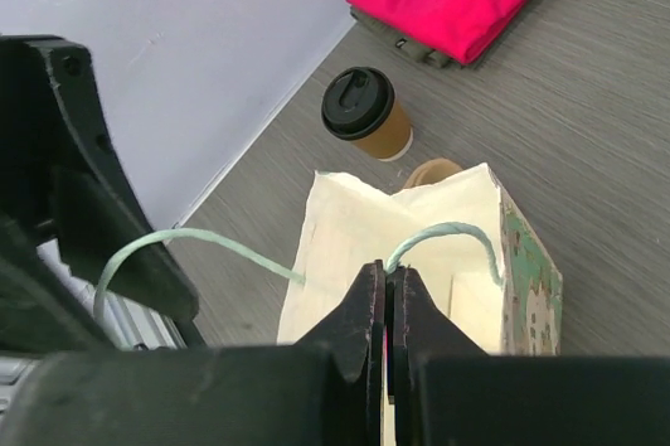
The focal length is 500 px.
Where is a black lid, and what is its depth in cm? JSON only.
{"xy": [359, 98], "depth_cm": 53.1}
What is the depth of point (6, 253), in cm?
16.1
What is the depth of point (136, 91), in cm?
65.2
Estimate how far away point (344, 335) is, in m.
0.090
